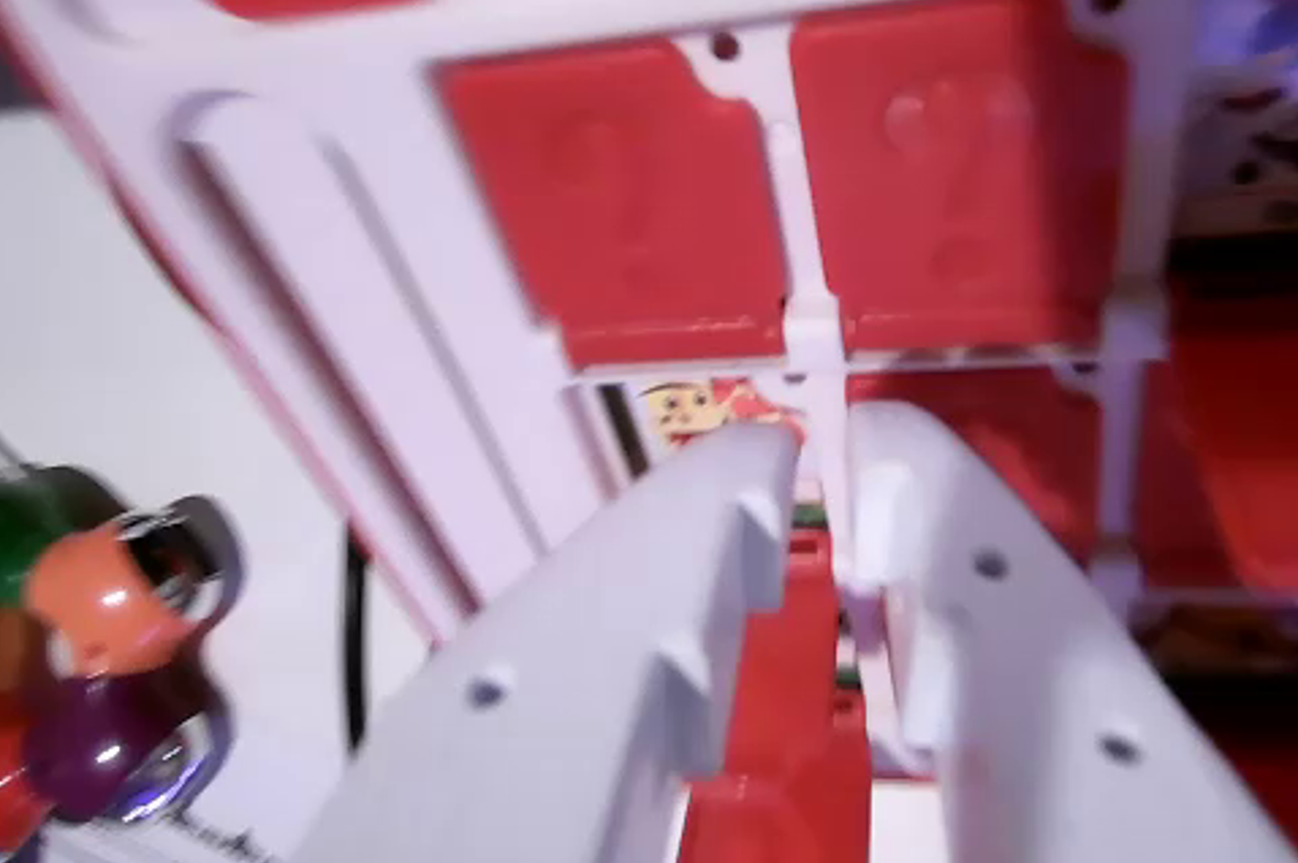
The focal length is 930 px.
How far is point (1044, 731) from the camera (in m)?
0.06
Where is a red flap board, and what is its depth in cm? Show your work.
Pixel: (962, 123)
Edges: (815, 196), (1119, 157)
Size in pixels = sqrt((1119 - 815)**2 + (196 - 157)**2) = 306 px
Physical size ~ 2.7 cm
Distance from the camera = focal length * physical size / size in pixels = 930 * 2.7 / 306 = 8.2 cm
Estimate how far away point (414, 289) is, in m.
0.10
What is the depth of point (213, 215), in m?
0.10
